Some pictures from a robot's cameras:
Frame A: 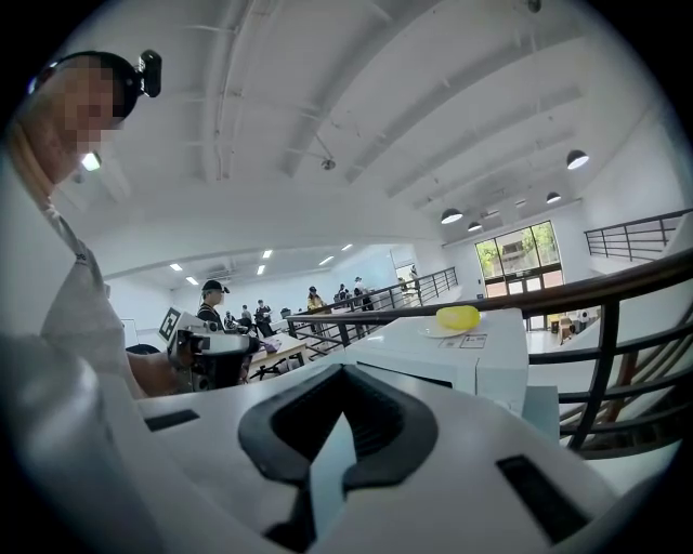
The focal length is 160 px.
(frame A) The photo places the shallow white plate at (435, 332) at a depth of 0.37 m.
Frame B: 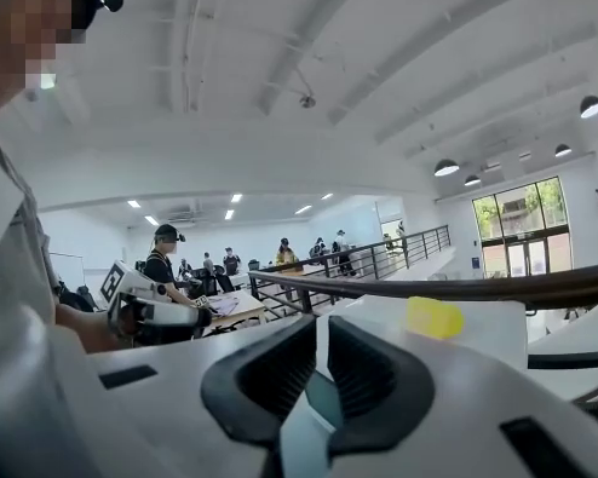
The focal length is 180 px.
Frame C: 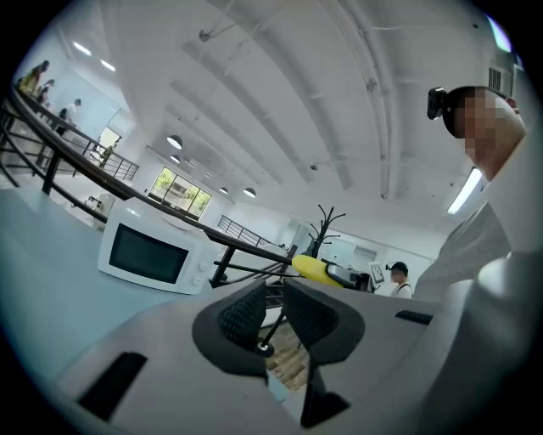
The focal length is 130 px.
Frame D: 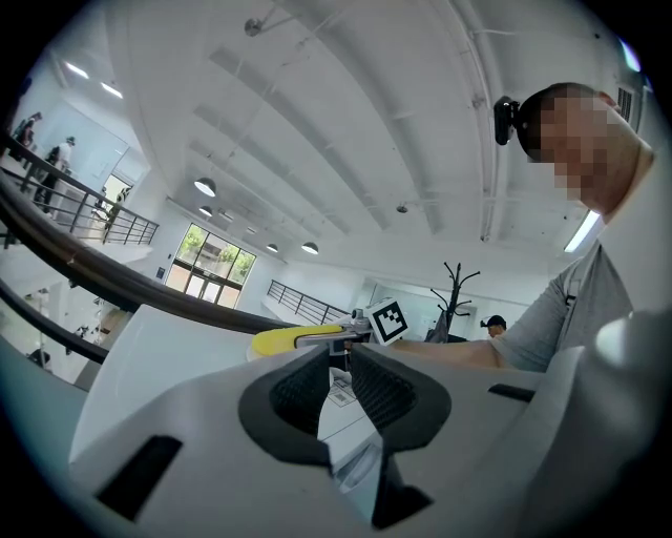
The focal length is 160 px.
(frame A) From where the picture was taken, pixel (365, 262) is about 6.11 m away.
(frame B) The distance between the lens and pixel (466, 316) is 0.25 m.
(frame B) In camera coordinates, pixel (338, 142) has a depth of 3.44 m.
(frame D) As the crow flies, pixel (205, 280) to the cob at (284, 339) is 7.94 m.
